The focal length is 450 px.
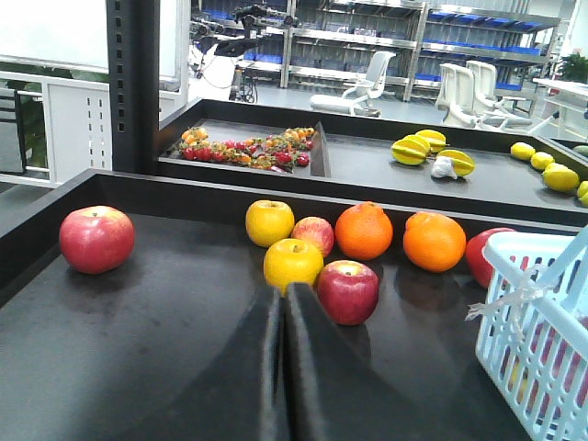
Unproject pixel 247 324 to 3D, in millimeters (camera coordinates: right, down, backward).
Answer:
(-7, 25, -94)

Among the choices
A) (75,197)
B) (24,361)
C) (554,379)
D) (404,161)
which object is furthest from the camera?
(404,161)

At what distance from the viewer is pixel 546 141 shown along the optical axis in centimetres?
148.8

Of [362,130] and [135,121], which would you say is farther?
[362,130]

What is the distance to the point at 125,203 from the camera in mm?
824

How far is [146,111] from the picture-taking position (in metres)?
0.829

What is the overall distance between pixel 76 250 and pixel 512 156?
142.8 centimetres

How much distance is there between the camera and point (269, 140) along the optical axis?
132.0 centimetres

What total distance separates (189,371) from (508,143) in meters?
1.450

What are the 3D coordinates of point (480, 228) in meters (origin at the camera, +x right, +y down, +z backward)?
(0.344, 0.046, -0.802)

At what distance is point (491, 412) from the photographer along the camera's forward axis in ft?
1.569

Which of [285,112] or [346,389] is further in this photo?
[285,112]

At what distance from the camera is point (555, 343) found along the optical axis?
398 mm

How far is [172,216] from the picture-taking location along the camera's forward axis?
2.734ft

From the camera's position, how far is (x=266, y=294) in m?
0.111

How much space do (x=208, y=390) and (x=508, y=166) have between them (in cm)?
153.9

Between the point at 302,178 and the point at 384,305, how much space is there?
340mm

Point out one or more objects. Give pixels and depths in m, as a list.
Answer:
- yellow fruit (294, 265): 0.601 m
- loose red apple (349, 291): 0.559 m
